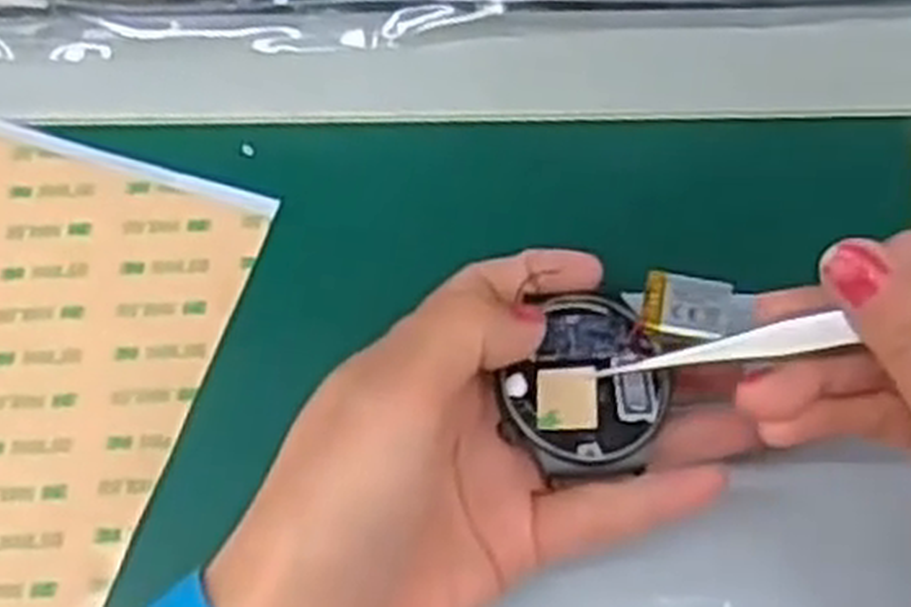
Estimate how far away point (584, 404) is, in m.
0.308
